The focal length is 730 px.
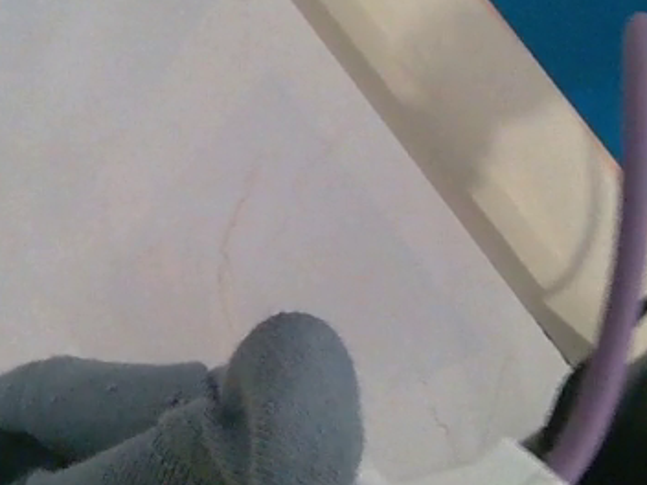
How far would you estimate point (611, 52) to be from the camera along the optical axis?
65.6 centimetres

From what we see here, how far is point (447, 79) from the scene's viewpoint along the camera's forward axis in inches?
29.40

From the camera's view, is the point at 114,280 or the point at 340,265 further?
the point at 340,265

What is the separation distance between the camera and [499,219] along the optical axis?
77.5cm

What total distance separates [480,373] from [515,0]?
0.339 metres

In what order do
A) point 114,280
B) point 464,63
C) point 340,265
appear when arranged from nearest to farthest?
point 114,280
point 340,265
point 464,63

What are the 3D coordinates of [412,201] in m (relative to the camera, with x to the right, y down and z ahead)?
(0.082, -0.038, 0.689)

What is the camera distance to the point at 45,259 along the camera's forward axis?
1.416 feet

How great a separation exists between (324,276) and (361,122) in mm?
193

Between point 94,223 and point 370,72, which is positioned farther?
point 370,72

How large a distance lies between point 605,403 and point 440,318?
44.2cm

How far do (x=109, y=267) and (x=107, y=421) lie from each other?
0.332 metres

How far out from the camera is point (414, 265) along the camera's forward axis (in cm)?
64.4

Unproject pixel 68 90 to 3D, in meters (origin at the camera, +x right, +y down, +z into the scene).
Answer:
(-0.183, -0.109, 0.505)

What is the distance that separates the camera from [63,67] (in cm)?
51.3

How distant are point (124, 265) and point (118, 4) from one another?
0.788 feet

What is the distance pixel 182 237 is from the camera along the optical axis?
505 mm

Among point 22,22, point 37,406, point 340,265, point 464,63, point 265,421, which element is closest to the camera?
point 265,421

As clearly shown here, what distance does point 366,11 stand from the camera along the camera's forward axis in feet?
2.506

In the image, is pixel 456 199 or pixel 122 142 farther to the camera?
pixel 456 199

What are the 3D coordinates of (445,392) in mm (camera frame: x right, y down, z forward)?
(97, 121, 591)

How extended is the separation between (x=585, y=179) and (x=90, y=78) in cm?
46.2

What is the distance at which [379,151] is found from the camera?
27.32 inches
